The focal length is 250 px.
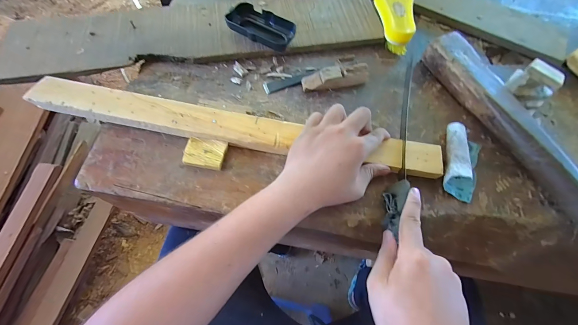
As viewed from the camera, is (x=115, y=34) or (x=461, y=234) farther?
(x=115, y=34)

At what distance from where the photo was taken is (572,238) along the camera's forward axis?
33.0cm

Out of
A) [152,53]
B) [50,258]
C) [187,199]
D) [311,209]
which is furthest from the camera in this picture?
[50,258]

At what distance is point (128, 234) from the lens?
97.2 centimetres

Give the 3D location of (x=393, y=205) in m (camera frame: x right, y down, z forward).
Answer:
(0.122, 0.050, 0.297)

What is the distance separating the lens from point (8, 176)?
83.3cm

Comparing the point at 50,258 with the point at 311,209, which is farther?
the point at 50,258

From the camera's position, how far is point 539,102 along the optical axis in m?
0.367

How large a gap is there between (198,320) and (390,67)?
430mm

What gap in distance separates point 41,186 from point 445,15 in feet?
3.914

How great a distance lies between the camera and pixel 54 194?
88.8 cm

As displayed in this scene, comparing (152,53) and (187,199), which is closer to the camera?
(187,199)

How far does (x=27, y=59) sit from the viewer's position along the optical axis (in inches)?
14.45

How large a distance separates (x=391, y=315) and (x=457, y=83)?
33.1 cm

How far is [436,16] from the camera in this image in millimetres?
446

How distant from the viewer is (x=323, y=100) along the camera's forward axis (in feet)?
1.247

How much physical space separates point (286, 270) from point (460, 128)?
0.769m

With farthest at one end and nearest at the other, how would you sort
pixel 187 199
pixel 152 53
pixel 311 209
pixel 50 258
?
pixel 50 258
pixel 152 53
pixel 187 199
pixel 311 209

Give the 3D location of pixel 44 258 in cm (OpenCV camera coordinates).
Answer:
(-82.7, 32.4, 85.8)

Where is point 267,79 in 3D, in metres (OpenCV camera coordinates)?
(-0.033, -0.127, 0.390)

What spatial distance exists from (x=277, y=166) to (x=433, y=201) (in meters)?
0.206

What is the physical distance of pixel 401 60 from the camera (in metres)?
0.411

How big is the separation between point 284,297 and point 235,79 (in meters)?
0.792
